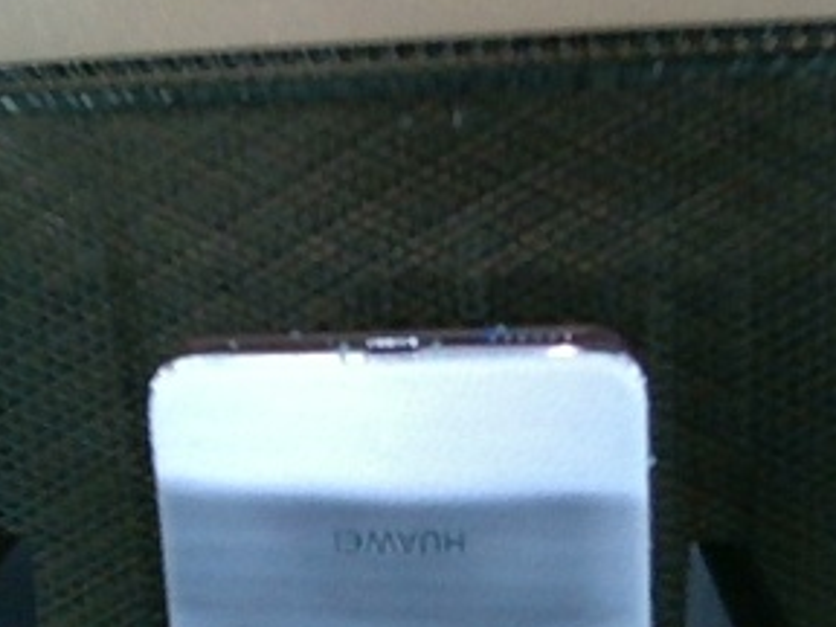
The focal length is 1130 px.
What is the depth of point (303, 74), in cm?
23.5
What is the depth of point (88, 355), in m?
0.25
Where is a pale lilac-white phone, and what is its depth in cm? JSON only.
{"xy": [396, 622], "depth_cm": 16.7}
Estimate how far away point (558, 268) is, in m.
0.24
